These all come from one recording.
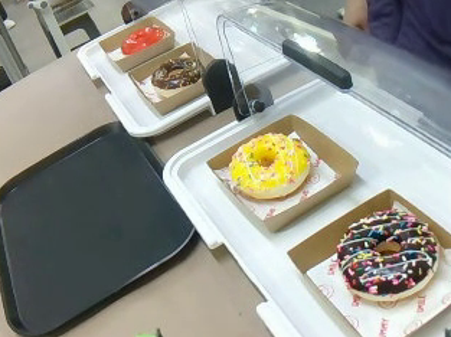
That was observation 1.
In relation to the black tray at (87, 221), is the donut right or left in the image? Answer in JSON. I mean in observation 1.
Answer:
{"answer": "right"}
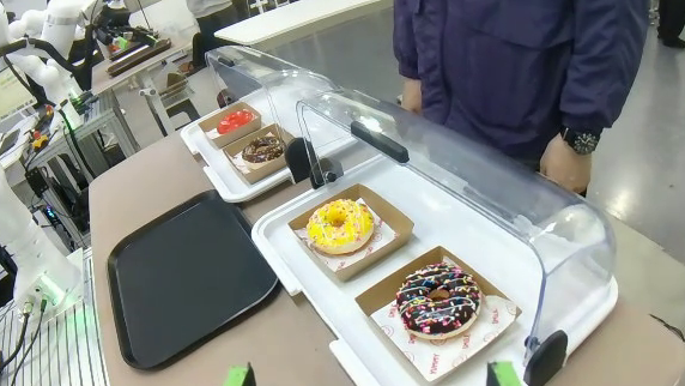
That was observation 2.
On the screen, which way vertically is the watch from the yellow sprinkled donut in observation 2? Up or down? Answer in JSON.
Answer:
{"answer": "up"}
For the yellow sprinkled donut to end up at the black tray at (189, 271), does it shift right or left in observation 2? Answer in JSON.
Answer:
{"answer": "left"}
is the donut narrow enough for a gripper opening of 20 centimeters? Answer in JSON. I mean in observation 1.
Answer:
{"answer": true}
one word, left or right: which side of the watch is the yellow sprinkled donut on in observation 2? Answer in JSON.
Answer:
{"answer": "left"}
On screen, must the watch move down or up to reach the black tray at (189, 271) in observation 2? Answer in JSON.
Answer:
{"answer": "down"}
